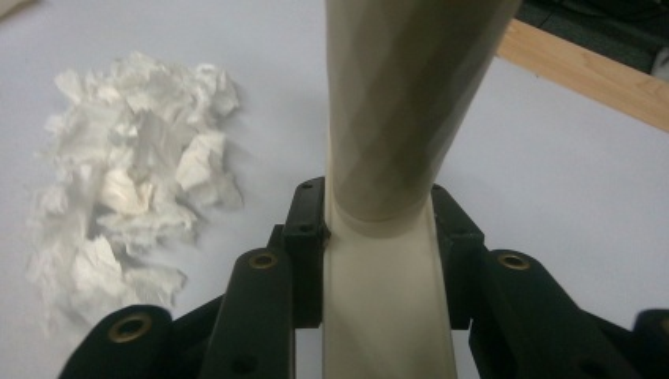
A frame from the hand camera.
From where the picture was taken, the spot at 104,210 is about seventeen centimetres away.
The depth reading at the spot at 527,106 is twenty-five centimetres.
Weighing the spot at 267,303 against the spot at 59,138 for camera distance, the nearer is the spot at 267,303.
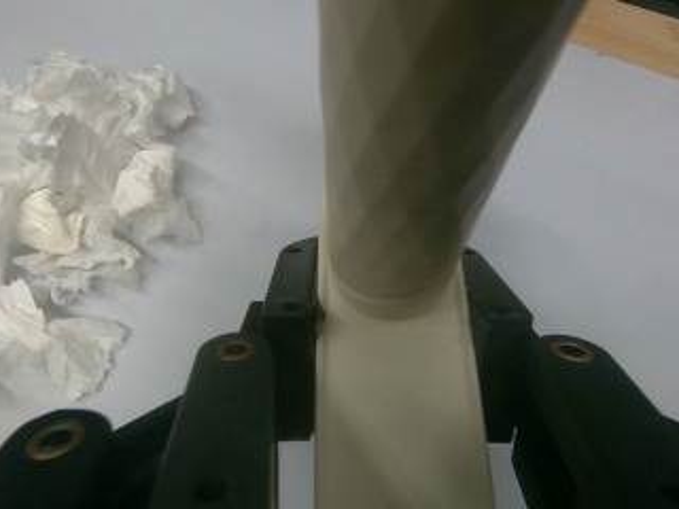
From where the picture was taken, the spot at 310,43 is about twenty-six centimetres away.
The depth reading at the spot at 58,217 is seventeen centimetres.
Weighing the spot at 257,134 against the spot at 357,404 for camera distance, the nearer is the spot at 357,404.
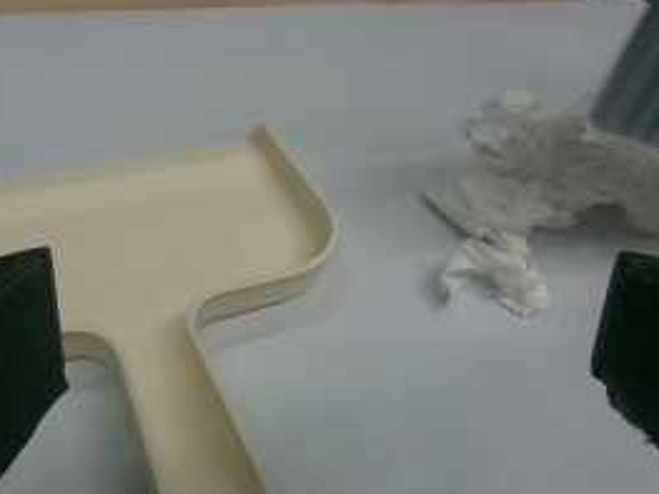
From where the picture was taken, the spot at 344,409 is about eighteen centimetres away.
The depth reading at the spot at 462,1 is fifty-seven centimetres.
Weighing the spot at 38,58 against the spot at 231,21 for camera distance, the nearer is the spot at 38,58.
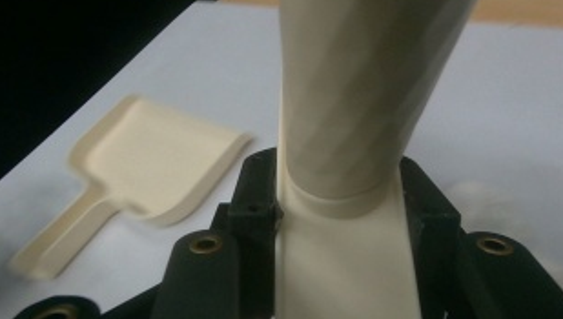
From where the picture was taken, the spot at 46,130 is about fifty-three centimetres away.
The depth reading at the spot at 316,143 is seven centimetres.
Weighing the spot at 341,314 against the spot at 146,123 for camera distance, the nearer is the spot at 341,314.
